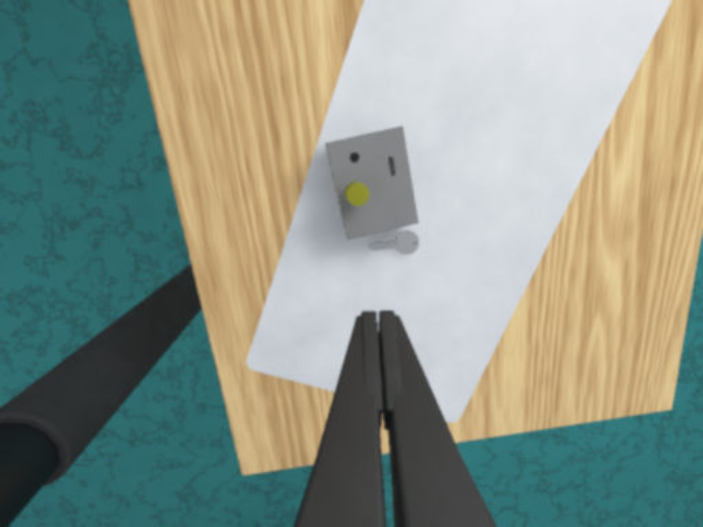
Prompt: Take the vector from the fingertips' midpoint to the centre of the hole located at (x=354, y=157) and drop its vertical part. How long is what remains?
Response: 0.062 meters

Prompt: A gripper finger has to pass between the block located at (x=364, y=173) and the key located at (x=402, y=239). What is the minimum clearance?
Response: 0.011 meters

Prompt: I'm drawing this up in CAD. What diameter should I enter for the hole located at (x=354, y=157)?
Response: 0.008 meters

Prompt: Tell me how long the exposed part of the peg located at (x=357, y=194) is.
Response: 0.021 meters

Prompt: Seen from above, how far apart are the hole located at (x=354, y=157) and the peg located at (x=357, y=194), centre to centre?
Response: 0.028 meters

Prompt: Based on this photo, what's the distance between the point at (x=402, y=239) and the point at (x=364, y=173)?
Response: 0.078 meters

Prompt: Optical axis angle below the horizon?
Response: 74°

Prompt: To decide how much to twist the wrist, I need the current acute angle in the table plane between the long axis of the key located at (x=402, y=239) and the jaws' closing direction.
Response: 4°

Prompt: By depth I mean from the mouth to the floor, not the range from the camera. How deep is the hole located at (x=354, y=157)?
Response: 0.009 meters

